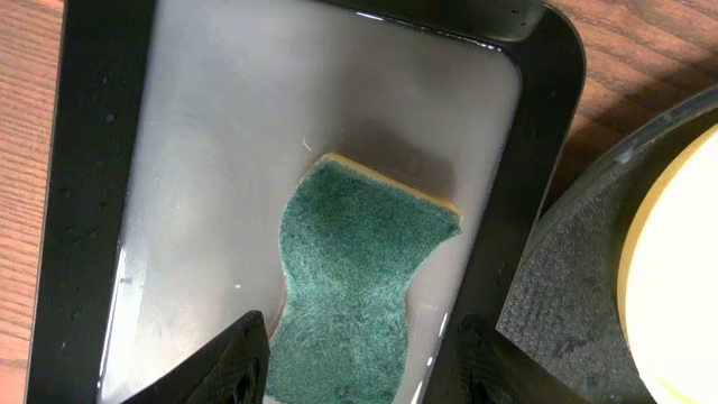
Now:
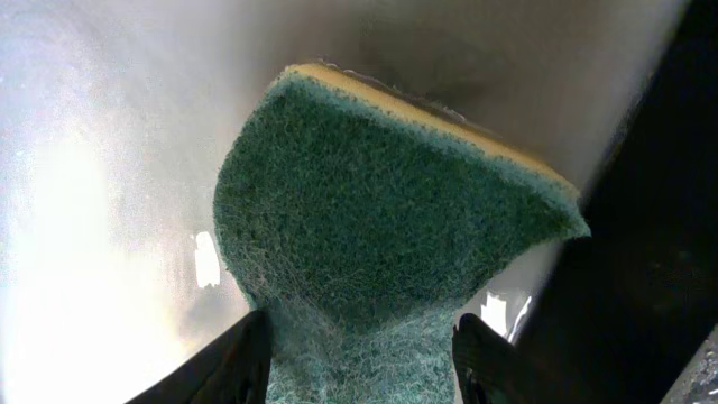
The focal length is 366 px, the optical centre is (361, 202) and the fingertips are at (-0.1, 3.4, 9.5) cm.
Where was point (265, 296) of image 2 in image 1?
[301, 275]
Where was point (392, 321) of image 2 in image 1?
[371, 285]
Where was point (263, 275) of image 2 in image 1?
[302, 261]
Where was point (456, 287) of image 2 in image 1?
[404, 266]
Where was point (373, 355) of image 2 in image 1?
[361, 307]
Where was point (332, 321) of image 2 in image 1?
[340, 283]
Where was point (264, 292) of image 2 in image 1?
[301, 272]
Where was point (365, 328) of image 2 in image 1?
[357, 287]
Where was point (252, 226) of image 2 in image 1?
[300, 232]
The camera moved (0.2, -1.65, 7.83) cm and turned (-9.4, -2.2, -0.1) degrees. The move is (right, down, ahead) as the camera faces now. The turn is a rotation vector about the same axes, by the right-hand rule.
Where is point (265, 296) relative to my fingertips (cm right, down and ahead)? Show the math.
Same point in image 1: (301, 275)
Lens distortion: small
With the camera's turn undone = (301, 275) rotated by (9.4, 2.2, 0.1) degrees = (316, 214)
Disparity in y = 214 - 296 = -82 px
Pixels from centre = 214 - 202 = 12 px
Depth = (focal length × move down - pixels from centre × move ahead) / disparity = (366 × (-1.65) - 12 × 7.83) / (-82) = (-603.9 - 93.96) / (-82) = -697.86 / (-82) = 8.5 cm
Right of the camera = (x - centre x) × depth / focal length = (265 - 361) × 8.5 / 366 = -2.2 cm
Down from the camera = (y - centre y) × depth / focal length = (296 - 202) × 8.5 / 366 = 2.2 cm
From the fingertips = (right, down, depth) - fingertips = (-2.2, 2.2, 8.5) - (-0.1, 3.4, 9.5) = (-2.1, -1.2, -1.0) cm
Is that point where the fingertips would close? maybe
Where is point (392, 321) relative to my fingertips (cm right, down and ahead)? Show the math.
Same point in image 1: (371, 285)
Lens distortion: small
With the camera's turn undone = (371, 285) rotated by (9.4, 2.2, 0.1) degrees = (385, 224)
Disparity in y = 224 - 321 = -97 px
Pixels from centre = 224 - 202 = 22 px
Depth = (focal length × move down - pixels from centre × move ahead) / disparity = (366 × (-1.65) - 22 × 7.83) / (-97) = (-603.9 - 172.26) / (-97) = -776.16 / (-97) = 8.0 cm
Right of the camera = (x - centre x) × depth / focal length = (392 - 361) × 8.0 / 366 = 0.7 cm
Down from the camera = (y - centre y) × depth / focal length = (321 - 202) × 8.0 / 366 = 2.6 cm
From the fingertips = (right, down, depth) - fingertips = (0.7, 2.6, 8.0) - (-0.1, 3.4, 9.5) = (0.8, -0.8, -1.5) cm
Is that point where the fingertips would close? maybe
